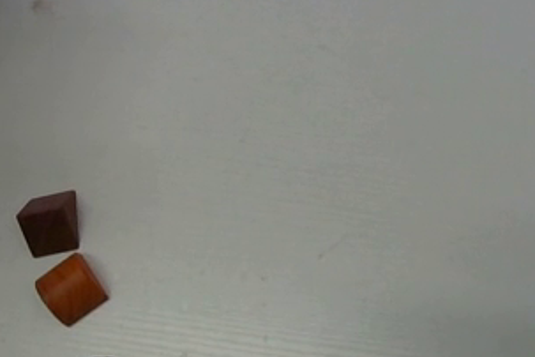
From this view, does the reddish-brown block at column 50, row 218 appear wider than 1 centimetre? Yes or no?
yes
Tell me which way the reddish-brown block at column 50, row 218 should move sideways to be centred in the frame.
right
